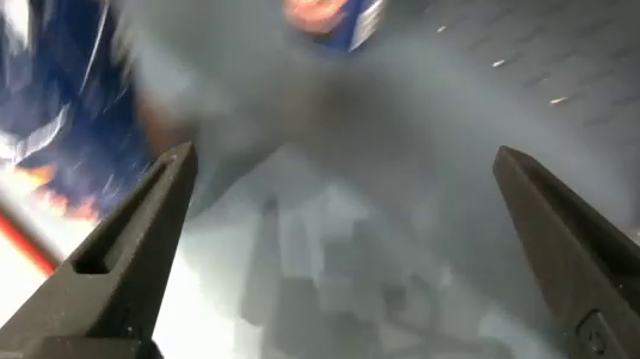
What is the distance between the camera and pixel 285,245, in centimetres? ~23.4 cm.
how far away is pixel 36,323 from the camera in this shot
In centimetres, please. ~6.5 cm.
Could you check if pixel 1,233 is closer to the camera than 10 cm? No.
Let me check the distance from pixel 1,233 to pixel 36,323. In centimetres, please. ~19.9 cm.
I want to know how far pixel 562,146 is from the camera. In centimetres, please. ~29.9 cm.
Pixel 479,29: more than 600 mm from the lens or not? No.
